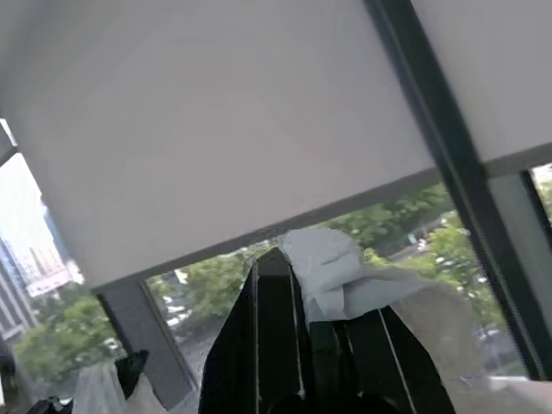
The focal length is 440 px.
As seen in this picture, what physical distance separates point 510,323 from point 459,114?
15.10 inches

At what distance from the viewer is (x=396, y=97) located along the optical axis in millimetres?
745

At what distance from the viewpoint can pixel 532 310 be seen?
783 mm

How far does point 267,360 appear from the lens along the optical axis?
64 mm

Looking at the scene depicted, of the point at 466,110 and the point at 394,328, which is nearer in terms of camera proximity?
the point at 394,328

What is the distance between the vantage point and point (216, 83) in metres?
0.902

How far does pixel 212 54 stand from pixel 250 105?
0.428ft

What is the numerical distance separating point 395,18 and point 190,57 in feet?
1.381

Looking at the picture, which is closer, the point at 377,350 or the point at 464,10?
the point at 377,350

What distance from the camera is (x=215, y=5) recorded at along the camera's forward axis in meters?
0.847

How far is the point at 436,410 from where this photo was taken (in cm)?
6.2

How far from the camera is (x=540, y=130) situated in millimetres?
664

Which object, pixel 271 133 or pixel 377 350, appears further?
pixel 271 133

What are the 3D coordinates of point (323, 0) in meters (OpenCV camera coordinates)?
(0.078, -0.348, 0.749)

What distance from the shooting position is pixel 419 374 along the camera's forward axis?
2.57 inches

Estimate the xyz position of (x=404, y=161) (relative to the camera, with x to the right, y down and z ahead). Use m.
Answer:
(0.221, -0.078, 0.776)

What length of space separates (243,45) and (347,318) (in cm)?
84.5

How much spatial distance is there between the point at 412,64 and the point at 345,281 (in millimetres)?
708

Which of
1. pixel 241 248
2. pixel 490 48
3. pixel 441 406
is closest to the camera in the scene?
pixel 441 406

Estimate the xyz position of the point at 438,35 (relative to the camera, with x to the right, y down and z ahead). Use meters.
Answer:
(0.250, -0.266, 0.696)

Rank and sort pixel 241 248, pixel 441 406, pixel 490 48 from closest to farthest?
pixel 441 406 → pixel 490 48 → pixel 241 248

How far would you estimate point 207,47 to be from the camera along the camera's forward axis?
88.5 cm

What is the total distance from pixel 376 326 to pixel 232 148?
0.881 metres
